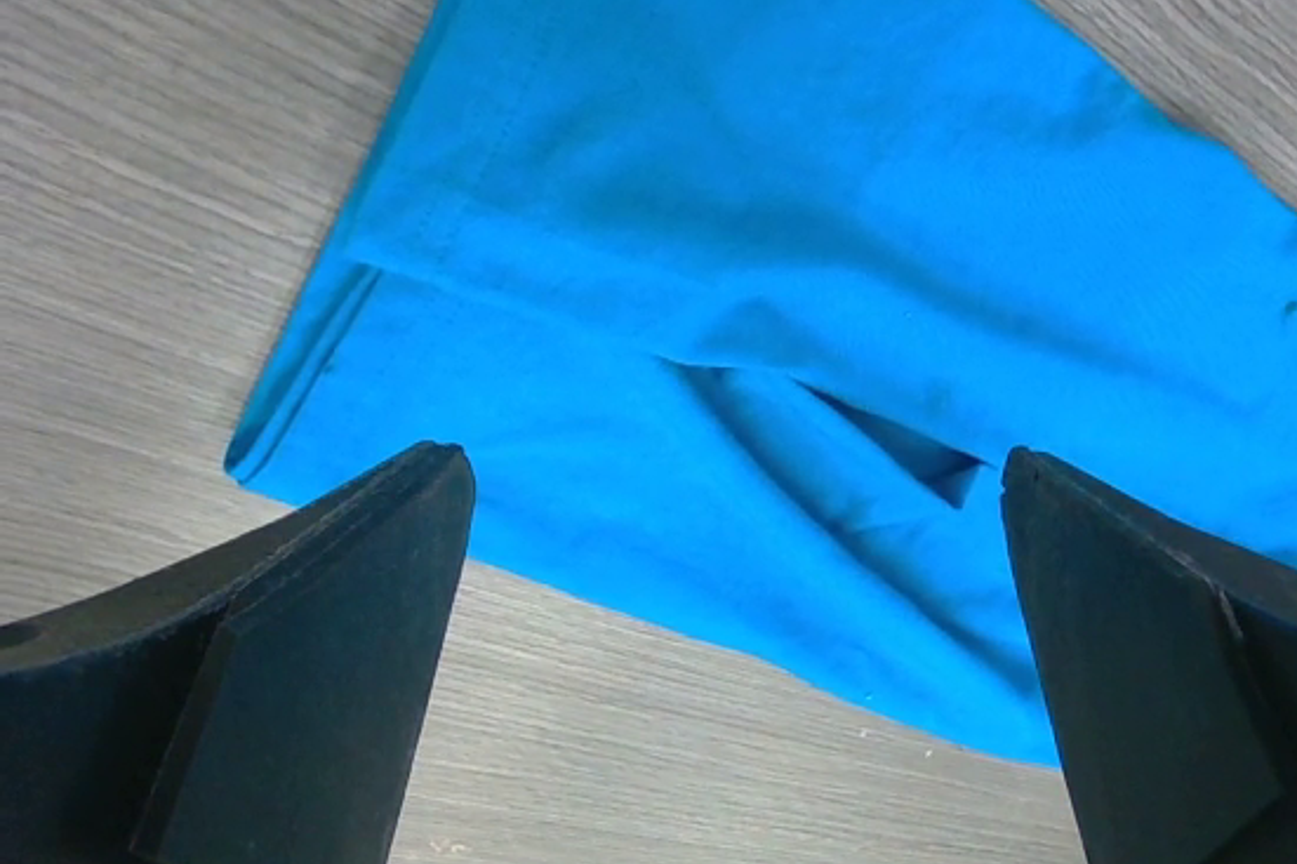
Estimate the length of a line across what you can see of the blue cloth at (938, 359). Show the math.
Physical size: about 20.7 cm
Edges: (794, 671), (1084, 45)
Size in the image = sqrt((1084 - 794)^2 + (671 - 45)^2) = 690 px
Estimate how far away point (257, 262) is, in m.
0.20
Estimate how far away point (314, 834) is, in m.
0.10
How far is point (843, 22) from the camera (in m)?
0.21
